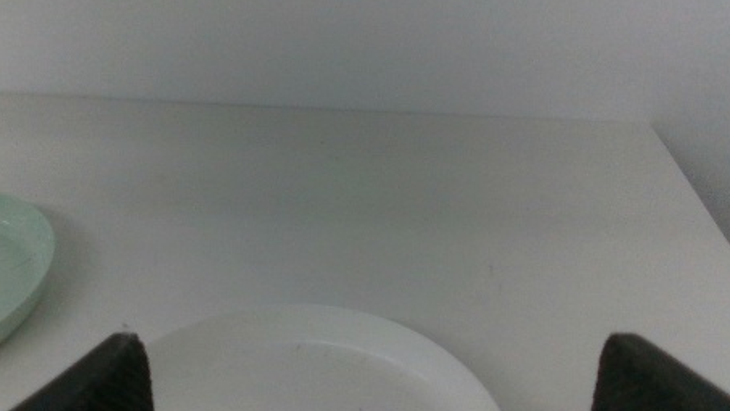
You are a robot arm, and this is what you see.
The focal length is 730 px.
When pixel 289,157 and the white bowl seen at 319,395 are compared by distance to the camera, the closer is the white bowl seen at 319,395.
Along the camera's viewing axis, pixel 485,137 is 60.9 cm out.
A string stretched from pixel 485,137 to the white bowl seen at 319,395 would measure 33.1 cm.
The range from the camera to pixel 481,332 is 39.0 cm.
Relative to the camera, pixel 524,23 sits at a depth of 60.2 cm.
